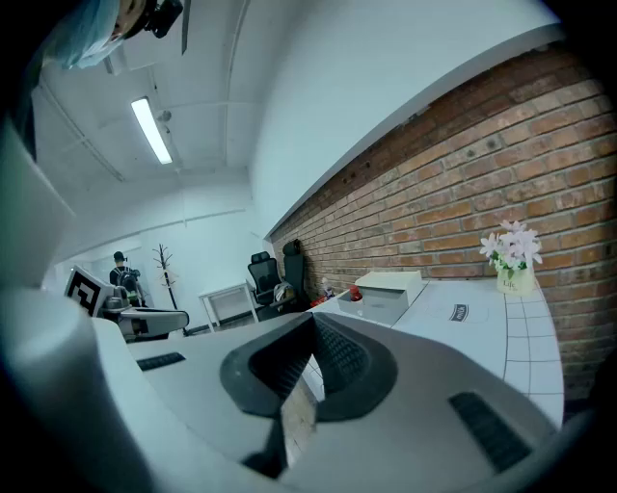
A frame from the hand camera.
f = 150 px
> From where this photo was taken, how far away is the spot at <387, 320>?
38.6 centimeters
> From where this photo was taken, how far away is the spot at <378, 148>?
61.0 centimeters
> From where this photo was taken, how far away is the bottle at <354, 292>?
50.3 centimeters
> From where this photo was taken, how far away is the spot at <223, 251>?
261.2 centimeters
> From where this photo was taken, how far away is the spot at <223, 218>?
269.6 centimeters
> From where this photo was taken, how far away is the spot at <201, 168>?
260.6 centimeters
